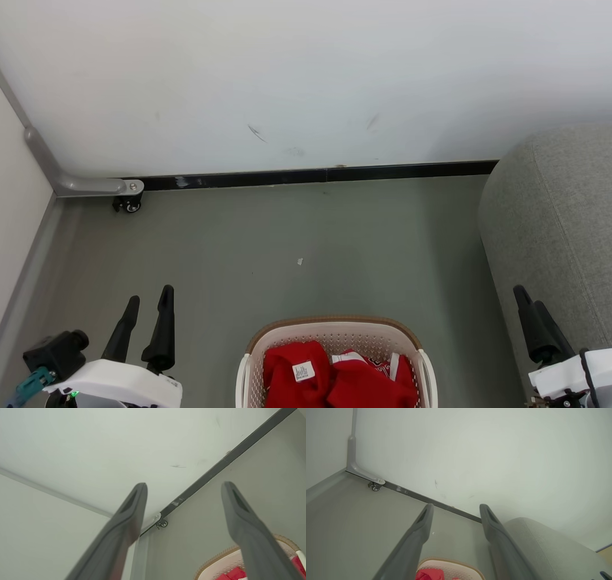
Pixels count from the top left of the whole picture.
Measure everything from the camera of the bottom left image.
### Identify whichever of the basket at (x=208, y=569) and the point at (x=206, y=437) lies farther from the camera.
I think the point at (x=206, y=437).

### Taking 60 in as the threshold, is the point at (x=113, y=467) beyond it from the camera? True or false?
False

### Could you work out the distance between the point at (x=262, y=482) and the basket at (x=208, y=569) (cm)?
Roughly 36.0 cm in a straight line.

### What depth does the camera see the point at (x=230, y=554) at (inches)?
Close to 16.4 in.

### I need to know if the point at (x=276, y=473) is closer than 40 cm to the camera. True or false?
False

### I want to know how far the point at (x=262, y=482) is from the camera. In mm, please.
It's roughly 607 mm from the lens.

